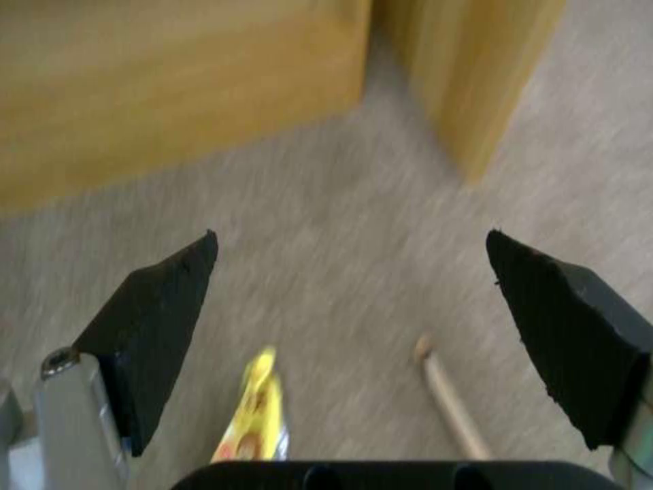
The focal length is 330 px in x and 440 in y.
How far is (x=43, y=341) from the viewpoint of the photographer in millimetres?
358

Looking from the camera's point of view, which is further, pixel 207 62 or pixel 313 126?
pixel 313 126

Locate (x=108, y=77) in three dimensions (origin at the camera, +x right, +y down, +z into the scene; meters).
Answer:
(-0.258, -0.149, 0.382)

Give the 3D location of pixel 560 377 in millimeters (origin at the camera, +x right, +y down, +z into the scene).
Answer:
(62, 26, 87)

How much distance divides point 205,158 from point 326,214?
180mm

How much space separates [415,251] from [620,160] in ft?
1.07

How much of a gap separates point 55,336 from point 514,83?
53.1 cm

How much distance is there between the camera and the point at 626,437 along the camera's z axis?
0.236ft

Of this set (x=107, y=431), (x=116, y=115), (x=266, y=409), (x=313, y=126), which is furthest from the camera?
(x=313, y=126)

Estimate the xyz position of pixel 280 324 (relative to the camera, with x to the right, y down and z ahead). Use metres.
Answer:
(-0.053, 0.065, 0.367)

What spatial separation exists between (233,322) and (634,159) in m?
0.57

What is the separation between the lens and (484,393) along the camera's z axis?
0.34 metres

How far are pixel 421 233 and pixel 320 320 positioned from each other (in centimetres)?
15.2

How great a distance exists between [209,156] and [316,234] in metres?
0.17

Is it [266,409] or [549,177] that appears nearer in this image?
[266,409]

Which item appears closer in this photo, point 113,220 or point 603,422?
point 603,422

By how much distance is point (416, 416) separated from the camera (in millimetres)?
334

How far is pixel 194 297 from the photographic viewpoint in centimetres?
9.8

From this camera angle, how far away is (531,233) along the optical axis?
1.361 ft

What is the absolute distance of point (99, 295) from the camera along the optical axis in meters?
0.38

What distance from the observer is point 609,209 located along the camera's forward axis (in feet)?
1.41

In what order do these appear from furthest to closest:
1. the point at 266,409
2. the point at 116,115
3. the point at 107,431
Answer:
the point at 116,115 → the point at 266,409 → the point at 107,431

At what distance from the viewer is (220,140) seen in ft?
1.47
